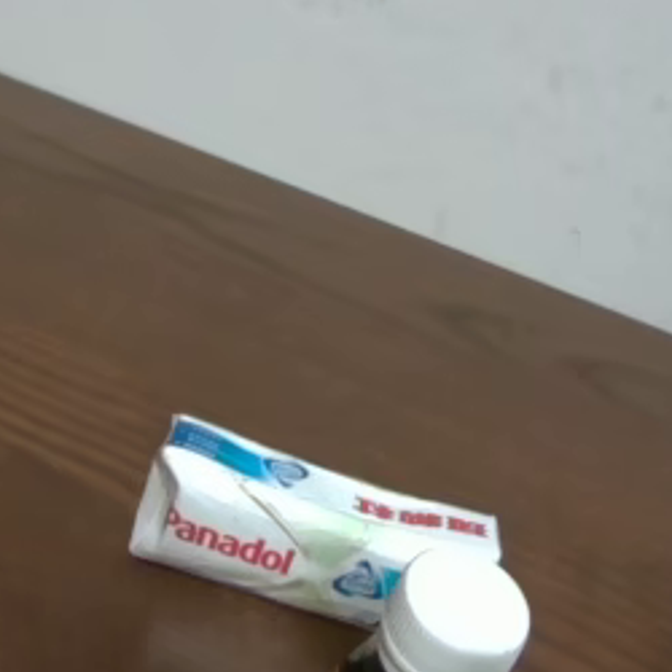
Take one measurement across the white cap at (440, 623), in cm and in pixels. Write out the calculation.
Physical size: about 2.9 cm
Endpoints: (390, 599), (515, 661)
Size in pixels = sqrt((515 - 390)^2 + (661 - 599)^2) = 140 px
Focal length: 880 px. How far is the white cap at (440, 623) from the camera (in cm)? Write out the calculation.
Depth = focal length * physical size / size in pixels = 880 * 2.9 / 140 = 18.2 cm
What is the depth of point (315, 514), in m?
0.296
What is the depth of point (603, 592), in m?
0.373
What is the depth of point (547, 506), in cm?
41.2
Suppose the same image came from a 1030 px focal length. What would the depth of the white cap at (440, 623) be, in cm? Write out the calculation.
Depth = focal length * physical size / size in pixels = 1030 * 2.9 / 140 = 21.3 cm
